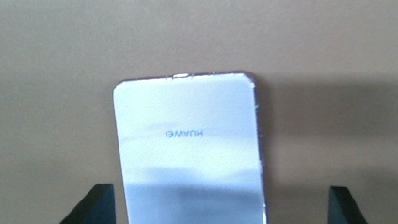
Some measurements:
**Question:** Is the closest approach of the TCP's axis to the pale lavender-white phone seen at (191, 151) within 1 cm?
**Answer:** No

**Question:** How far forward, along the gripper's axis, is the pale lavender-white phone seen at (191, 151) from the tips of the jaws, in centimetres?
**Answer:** 2.4

